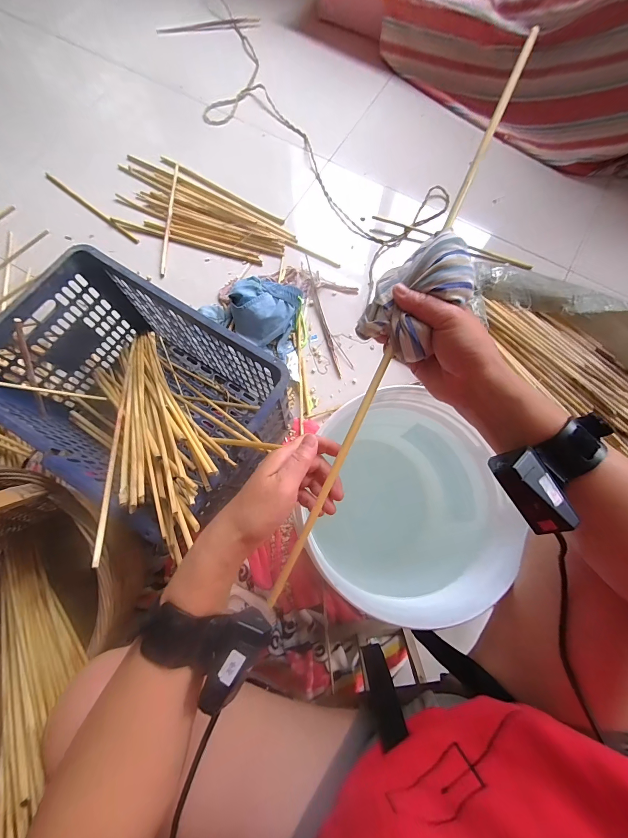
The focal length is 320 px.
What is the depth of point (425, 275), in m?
0.266
